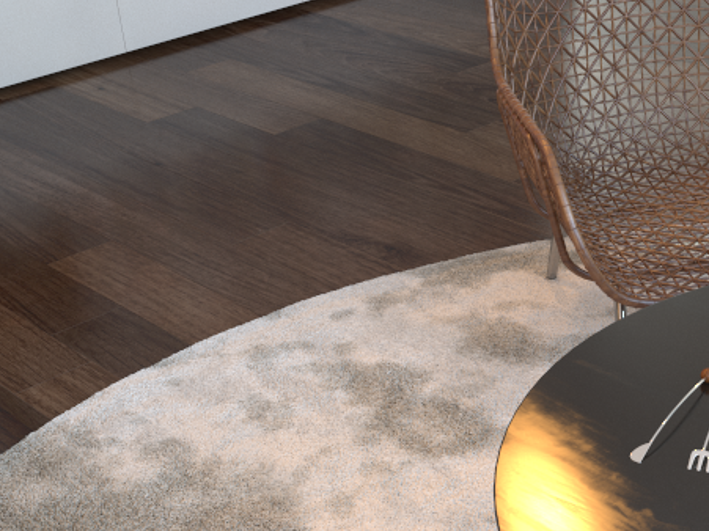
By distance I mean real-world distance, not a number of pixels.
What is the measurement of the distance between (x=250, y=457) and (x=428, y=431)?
279 mm

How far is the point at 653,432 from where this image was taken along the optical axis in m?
1.28

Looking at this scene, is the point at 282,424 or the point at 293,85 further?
the point at 293,85

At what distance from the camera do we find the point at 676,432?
1273mm

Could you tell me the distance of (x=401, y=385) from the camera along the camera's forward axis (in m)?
2.33

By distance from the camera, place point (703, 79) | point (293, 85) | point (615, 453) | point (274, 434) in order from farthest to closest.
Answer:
point (293, 85) > point (703, 79) > point (274, 434) > point (615, 453)

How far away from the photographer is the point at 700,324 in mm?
1456

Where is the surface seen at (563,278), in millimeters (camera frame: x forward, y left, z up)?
(2613, -396, -25)

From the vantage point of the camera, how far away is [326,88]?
3.79m

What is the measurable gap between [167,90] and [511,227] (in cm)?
137

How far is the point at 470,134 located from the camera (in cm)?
338

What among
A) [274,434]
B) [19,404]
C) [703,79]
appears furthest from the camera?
[703,79]

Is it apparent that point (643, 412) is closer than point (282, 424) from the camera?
Yes

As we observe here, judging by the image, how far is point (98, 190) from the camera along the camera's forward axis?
326cm

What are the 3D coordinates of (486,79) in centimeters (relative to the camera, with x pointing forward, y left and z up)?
(375, -36, 50)

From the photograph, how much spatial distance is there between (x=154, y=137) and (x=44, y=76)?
0.70 meters

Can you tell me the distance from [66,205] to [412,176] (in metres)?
0.77

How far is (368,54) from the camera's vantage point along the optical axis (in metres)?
4.04

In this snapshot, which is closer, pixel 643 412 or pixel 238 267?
pixel 643 412

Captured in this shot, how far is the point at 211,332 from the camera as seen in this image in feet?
8.46

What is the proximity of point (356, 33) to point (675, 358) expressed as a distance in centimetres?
296

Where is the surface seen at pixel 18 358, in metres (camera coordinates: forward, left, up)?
(2.56, 0.60, -0.17)

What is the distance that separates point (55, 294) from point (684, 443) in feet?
5.81
